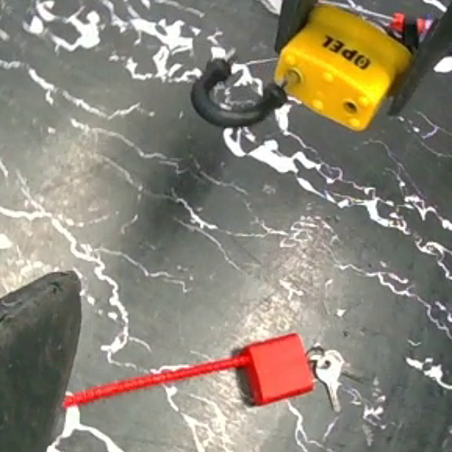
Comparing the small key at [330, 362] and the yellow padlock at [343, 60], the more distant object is the small key.
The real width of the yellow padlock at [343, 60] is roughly 0.044m.
